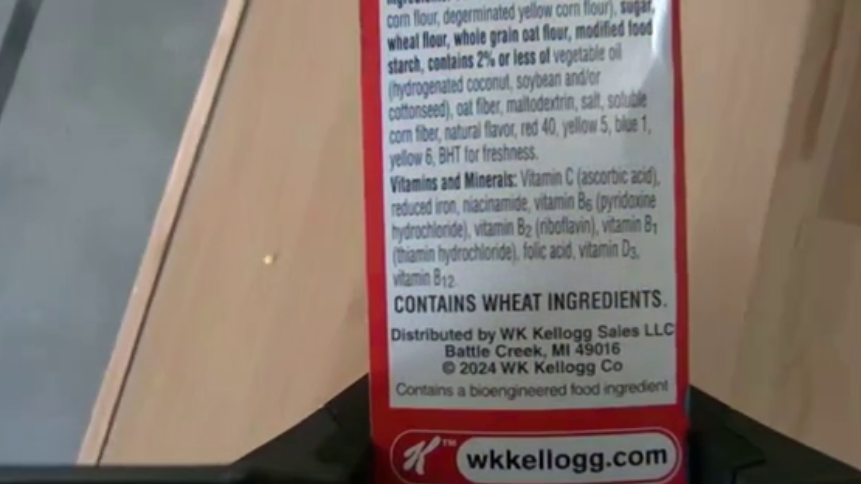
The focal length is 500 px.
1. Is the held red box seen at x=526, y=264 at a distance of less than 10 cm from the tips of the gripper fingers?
Yes.
